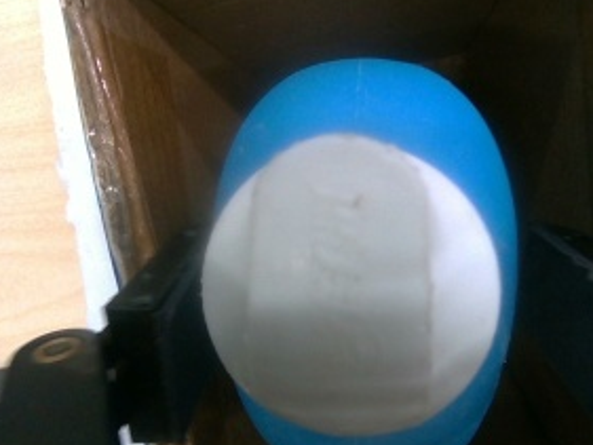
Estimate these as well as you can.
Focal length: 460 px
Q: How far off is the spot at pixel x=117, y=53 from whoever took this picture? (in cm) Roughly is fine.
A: It's roughly 9 centimetres from the lens.
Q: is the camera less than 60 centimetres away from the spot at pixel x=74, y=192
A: yes
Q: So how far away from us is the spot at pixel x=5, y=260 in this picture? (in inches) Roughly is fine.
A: 12 inches or so.
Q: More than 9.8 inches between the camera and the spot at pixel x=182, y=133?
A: no
